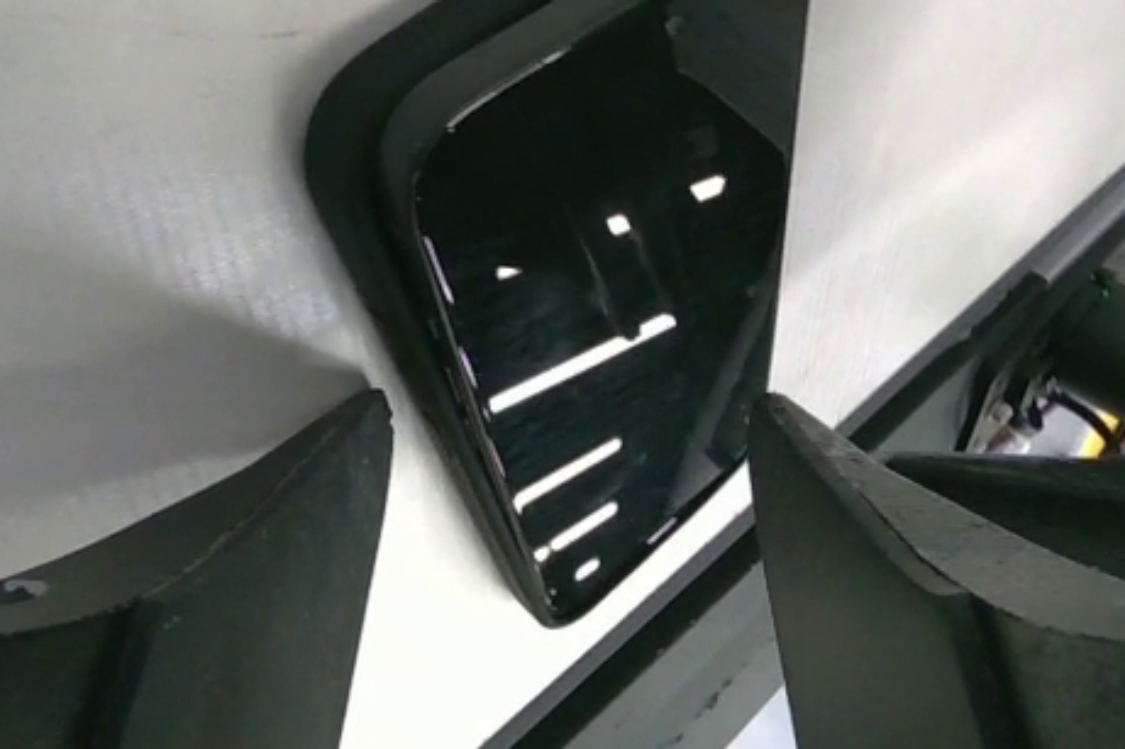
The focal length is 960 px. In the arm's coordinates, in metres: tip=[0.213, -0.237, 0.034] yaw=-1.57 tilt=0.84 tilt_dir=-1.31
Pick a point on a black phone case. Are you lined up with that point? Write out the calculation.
Black phone case: at (357, 118)
Where the gripper would land, going straight down: (539, 394)
Error right in the image: about -0.018 m
Error up in the image: about 0.053 m
Image right, in the arm's axes = (cos(yaw), sin(yaw)) = (cos(-1.57), sin(-1.57)) = (0.001, -1.000)
Image up, in the arm's axes = (-sin(yaw), cos(yaw)) = (1.000, 0.001)
Move = error right * image right + error up * image up = -0.018 * (0.001, -1.000) + 0.053 * (1.000, 0.001) = (0.053, 0.018) m
Goal = tip + move = (0.213, -0.237) + (0.053, 0.018) = (0.266, -0.219) m
Length of the move = sqrt(0.053^2 + 0.018^2) = 0.056 m
Lined up (within 0.02 m)? 0.056 >= 0.02, so no
